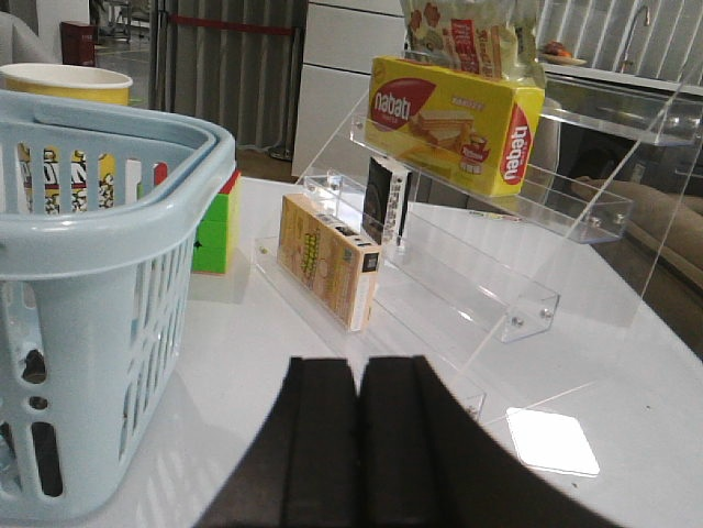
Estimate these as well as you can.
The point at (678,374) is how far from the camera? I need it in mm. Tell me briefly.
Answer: Measured from the camera, the point at (678,374) is 531 millimetres away.
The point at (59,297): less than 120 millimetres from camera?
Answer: No
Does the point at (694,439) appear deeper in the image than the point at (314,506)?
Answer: Yes
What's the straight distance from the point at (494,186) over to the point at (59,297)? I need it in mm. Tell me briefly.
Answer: The distance from the point at (494,186) to the point at (59,297) is 350 millimetres.
